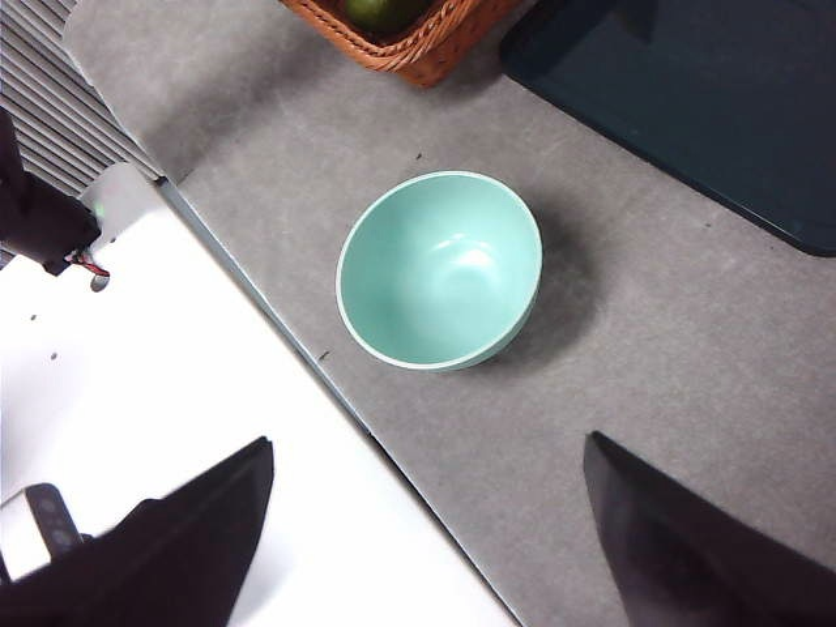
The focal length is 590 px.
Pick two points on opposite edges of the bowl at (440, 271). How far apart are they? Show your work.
Physical size ≈ 11.8 cm
Opposite edges: (336, 271), (541, 271)
Apparent size = 541 − 336 = 205 px
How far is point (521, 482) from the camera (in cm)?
32.5
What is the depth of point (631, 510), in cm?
9.8
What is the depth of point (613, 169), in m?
0.372
